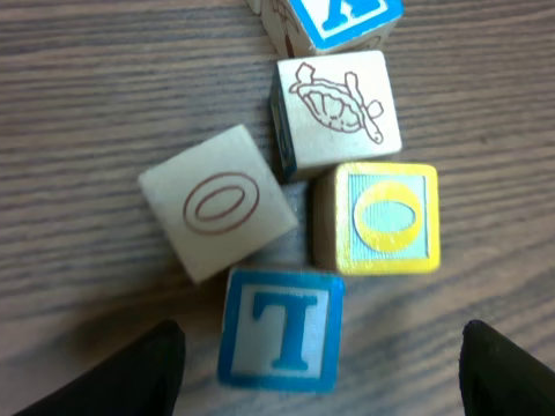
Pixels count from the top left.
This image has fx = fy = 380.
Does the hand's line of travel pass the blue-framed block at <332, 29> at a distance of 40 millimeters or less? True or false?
false
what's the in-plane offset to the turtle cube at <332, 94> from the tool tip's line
right: 5 millimeters, then up: 56 millimeters
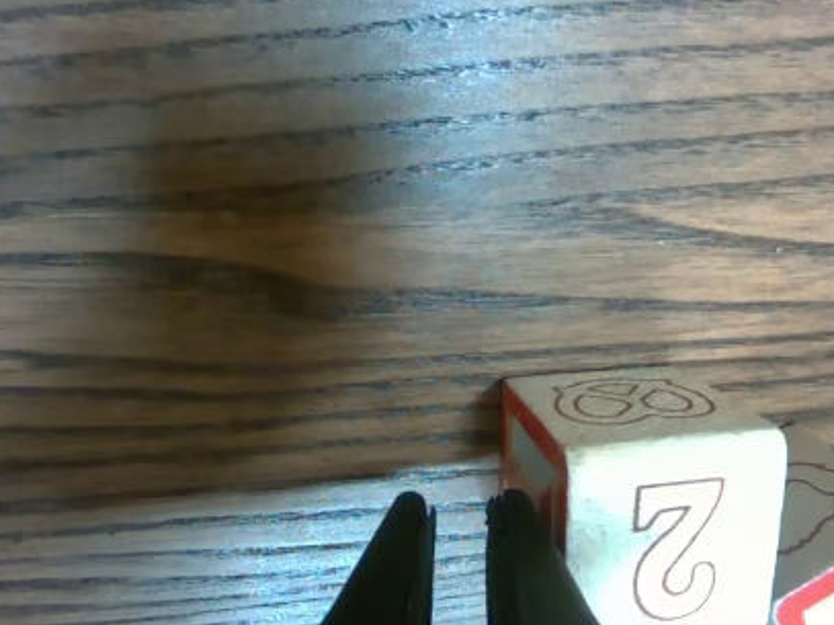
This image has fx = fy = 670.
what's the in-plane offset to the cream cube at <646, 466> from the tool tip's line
right: 25 millimeters, then up: 18 millimeters
